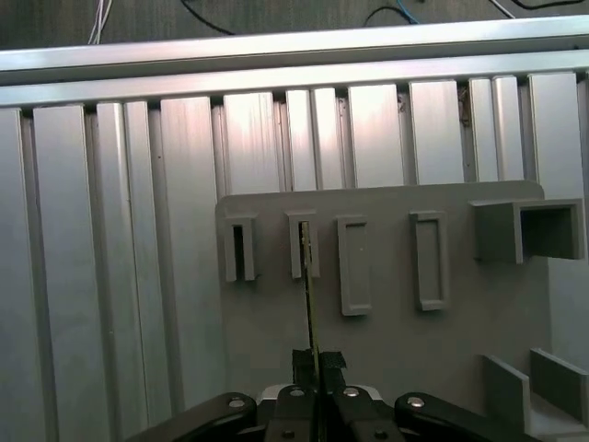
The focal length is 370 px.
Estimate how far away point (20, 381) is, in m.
0.226
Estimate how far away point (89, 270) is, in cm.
22.7
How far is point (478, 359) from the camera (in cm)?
22.6
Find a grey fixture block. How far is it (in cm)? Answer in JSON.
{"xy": [428, 225], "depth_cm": 21.6}
